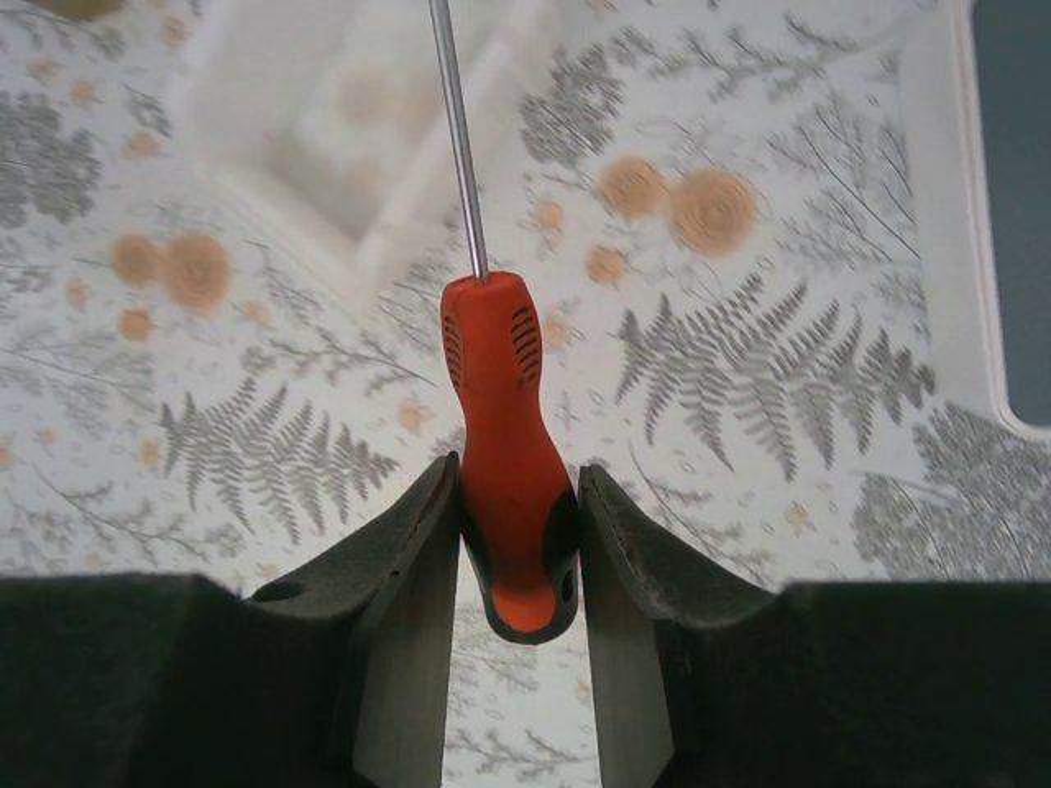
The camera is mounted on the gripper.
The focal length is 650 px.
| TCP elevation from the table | 20 cm |
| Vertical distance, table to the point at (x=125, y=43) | 0 cm |
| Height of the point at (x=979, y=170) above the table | 6 cm |
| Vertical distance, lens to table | 33 cm |
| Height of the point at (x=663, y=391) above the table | 0 cm |
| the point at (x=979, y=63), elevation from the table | 6 cm |
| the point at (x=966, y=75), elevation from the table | 5 cm |
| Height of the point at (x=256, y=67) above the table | 4 cm |
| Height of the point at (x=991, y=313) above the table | 6 cm |
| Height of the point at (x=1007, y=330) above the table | 6 cm |
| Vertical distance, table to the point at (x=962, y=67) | 5 cm |
